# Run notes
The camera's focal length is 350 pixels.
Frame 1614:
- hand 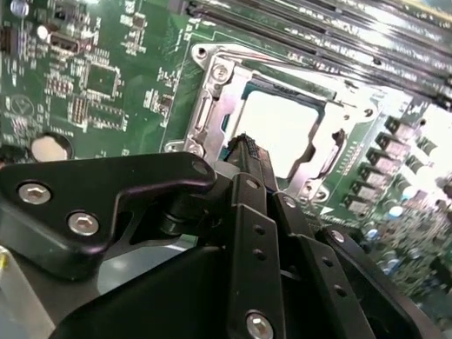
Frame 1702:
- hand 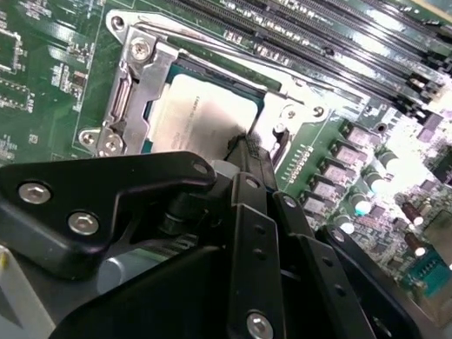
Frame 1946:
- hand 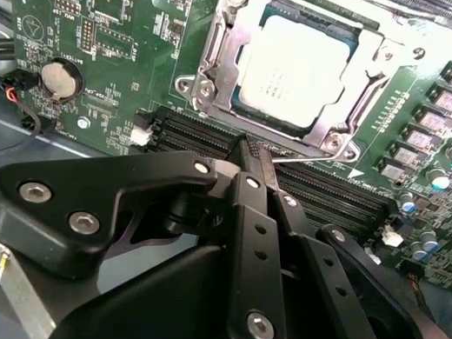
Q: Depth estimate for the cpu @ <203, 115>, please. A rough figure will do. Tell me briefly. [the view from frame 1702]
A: Approximately 6in.
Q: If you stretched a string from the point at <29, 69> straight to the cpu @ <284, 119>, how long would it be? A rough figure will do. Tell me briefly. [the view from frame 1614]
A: About 5in.
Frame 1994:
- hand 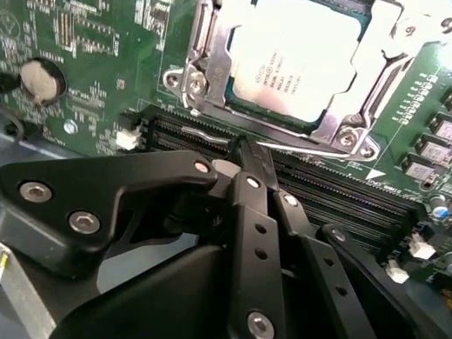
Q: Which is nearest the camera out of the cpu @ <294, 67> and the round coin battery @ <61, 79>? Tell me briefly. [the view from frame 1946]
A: The cpu is closest.
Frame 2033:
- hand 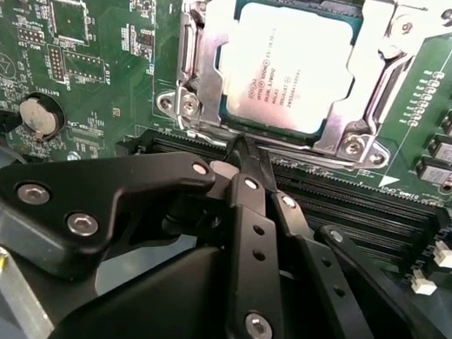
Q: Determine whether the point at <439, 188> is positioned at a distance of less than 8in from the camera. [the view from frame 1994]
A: yes
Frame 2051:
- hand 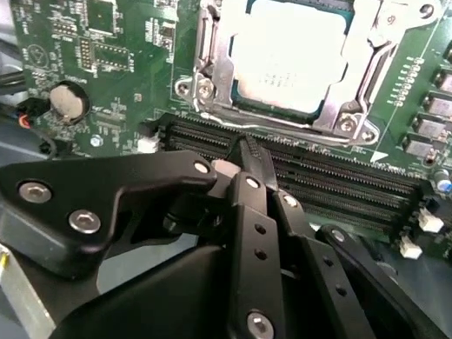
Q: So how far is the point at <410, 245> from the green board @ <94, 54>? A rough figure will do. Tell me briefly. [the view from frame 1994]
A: I'd say 7in.
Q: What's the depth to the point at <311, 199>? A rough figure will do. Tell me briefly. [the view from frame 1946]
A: Looks like 8in.
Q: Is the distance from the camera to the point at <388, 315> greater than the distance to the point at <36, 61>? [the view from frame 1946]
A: no
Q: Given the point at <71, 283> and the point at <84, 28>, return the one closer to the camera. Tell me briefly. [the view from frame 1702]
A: The point at <71, 283>, I think.
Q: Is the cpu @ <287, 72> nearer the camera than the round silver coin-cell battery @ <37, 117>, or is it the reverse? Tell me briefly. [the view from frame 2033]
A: The cpu is in front.
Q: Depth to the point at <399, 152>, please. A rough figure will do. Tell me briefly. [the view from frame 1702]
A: It's about 7in away.
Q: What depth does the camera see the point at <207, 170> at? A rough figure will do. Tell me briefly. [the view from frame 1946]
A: Roughly 5in from the viewpoint.
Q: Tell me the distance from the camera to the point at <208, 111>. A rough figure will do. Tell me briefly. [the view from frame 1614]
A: Its depth is about 7in.
